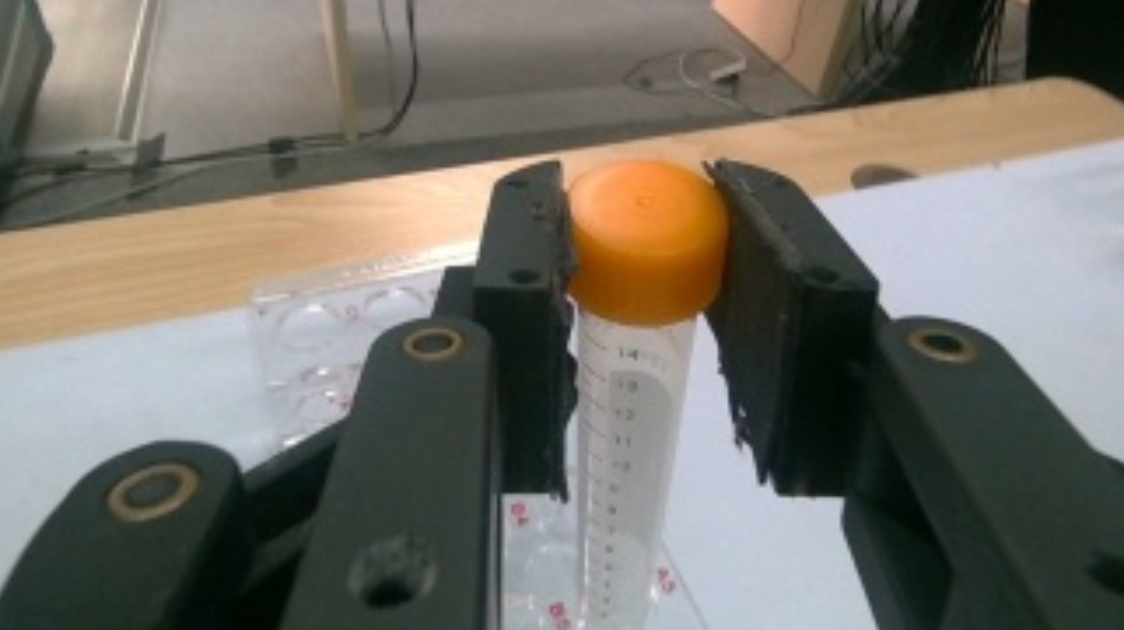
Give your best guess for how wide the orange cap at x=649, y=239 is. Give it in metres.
0.018 m
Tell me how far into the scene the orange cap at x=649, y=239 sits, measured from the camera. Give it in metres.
0.089 m
